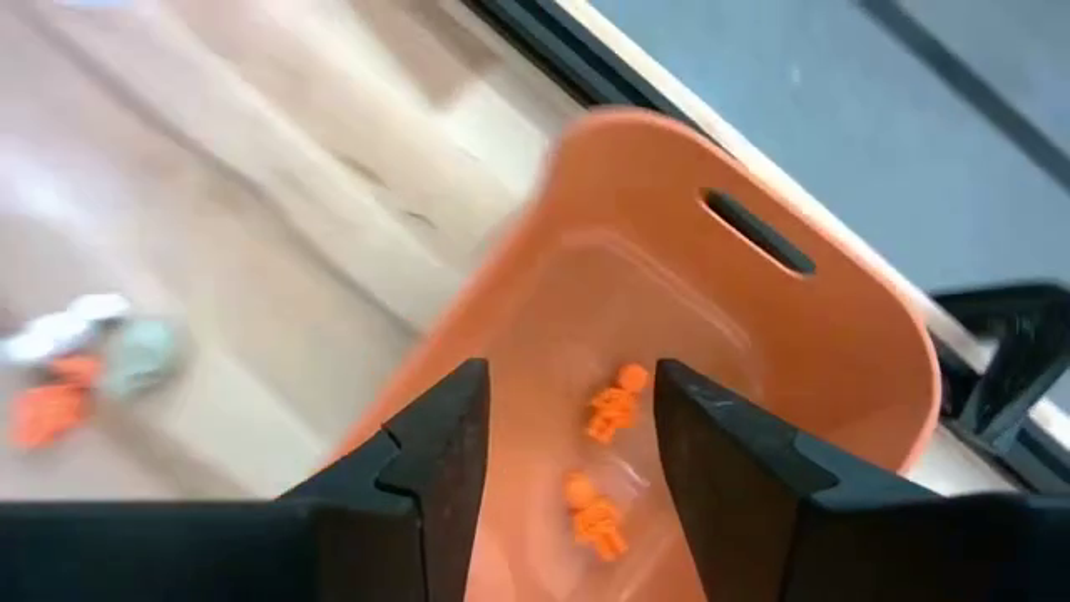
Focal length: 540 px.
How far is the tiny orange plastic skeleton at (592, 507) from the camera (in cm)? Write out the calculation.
Actual size: about 3.3 cm
Endpoints: (586, 477), (605, 560)
Size in pixels = sqrt((605 - 586)^2 + (560 - 477)^2) = 85 px
Distance from the camera = focal length * actual size / size in pixels = 540 * 3.3 / 85 = 21.0 cm
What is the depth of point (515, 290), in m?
0.229
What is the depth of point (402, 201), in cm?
23.7
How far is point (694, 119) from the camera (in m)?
0.236
